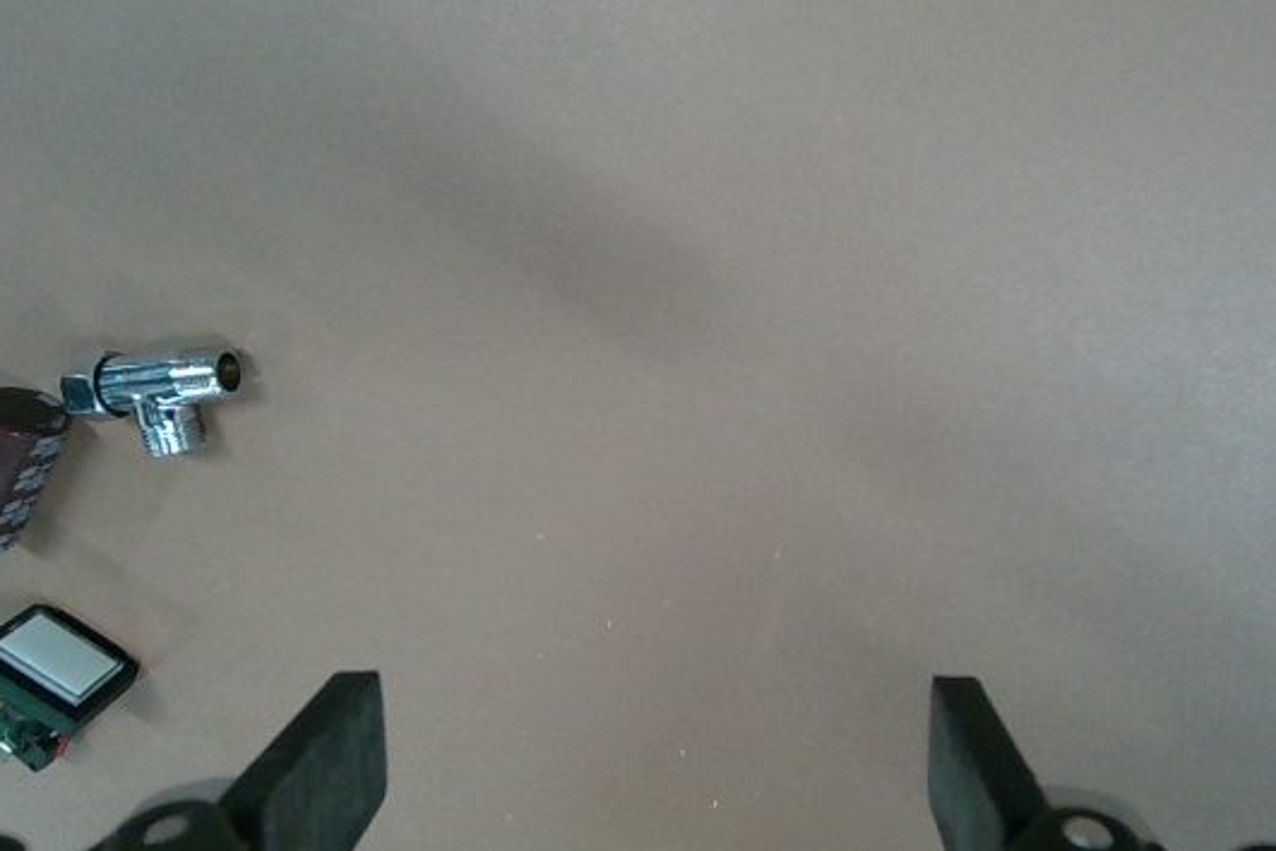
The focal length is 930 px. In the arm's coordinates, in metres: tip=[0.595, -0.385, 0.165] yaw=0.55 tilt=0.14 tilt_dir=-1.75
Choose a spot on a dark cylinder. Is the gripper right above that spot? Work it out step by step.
Dark cylinder: pixel (10, 443)
Where the gripper would land: (730, 457)
Gap right in the picture ≈ -0.260 m
Gap up in the picture ≈ 0.009 m
Picture right, in the arm's axes = (cos(yaw), sin(yaw)) = (cos(0.55), sin(0.55)) = (0.853, 0.523)
Picture up, in the arm's axes = (-sin(yaw), cos(yaw)) = (-0.523, 0.853)
Move = gap right · picture right + gap up · picture up = -0.260 · (0.853, 0.523) + 0.009 · (-0.523, 0.853) = (-0.226, -0.128) m
Target = tip + move = (0.595, -0.385) + (-0.226, -0.128) = (0.369, -0.513) m
Length of the move = √((-0.226)² + (-0.128)²) = 0.260 m
Lined up (within 0.02 m)? 0.260 ≥ 0.02, so no
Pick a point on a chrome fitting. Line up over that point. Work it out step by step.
Chrome fitting: pixel (164, 390)
Where the gripper would land: (730, 457)
Gap right in the picture ≈ -0.200 m
Gap up in the picture ≈ 0.028 m
Picture right, in the arm's axes = (cos(yaw), sin(yaw)) = (cos(0.55), sin(0.55)) = (0.853, 0.523)
Picture up, in the arm's axes = (-sin(yaw), cos(yaw)) = (-0.523, 0.853)
Move = gap right · picture right + gap up · picture up = -0.200 · (0.853, 0.523) + 0.028 · (-0.523, 0.853) = (-0.185, -0.081) m
Target = tip + move = (0.595, -0.385) + (-0.185, -0.081) = (0.410, -0.466) m
Length of the move = √((-0.185)² + (-0.081)²) = 0.202 m
Lined up already (within 0.02 m)? 0.202 ≥ 0.02, so no
